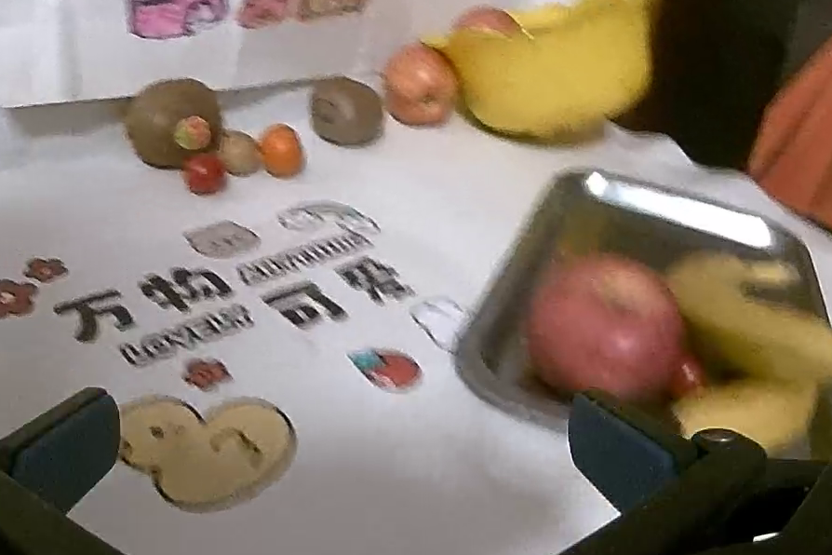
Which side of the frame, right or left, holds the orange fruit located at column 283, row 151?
Left.
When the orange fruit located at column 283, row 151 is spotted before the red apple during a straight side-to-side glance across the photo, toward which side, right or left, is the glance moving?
Right.
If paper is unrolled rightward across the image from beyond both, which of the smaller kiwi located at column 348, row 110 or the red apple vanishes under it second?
The red apple.
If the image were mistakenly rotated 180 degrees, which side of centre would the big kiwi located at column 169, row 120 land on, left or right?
Right.
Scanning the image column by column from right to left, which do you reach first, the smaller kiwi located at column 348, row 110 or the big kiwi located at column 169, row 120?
The smaller kiwi.
